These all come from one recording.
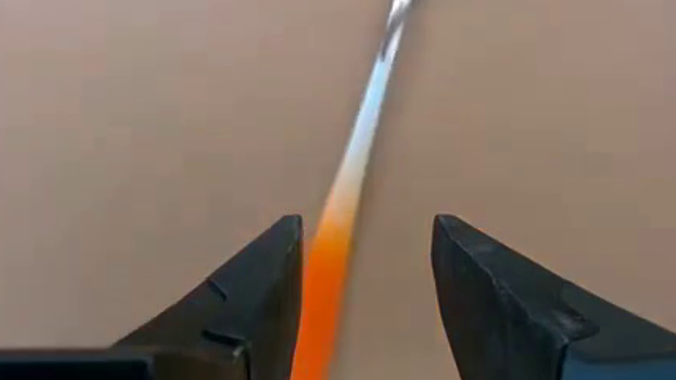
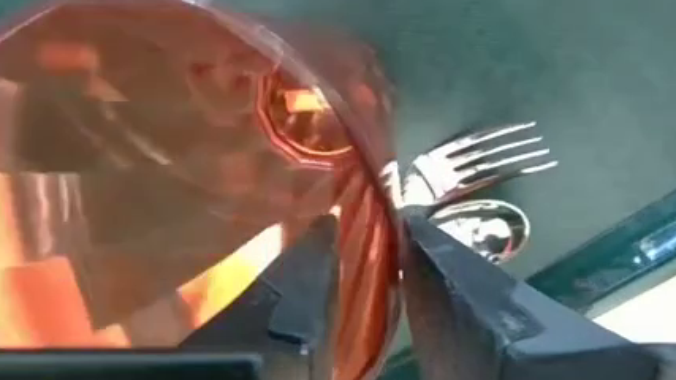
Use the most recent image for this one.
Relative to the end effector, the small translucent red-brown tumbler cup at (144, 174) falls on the left.
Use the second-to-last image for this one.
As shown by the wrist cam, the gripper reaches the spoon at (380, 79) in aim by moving up.
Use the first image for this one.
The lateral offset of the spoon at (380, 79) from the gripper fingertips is 0.005 m to the right.
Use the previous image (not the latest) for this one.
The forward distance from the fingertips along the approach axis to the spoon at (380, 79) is 0.063 m.
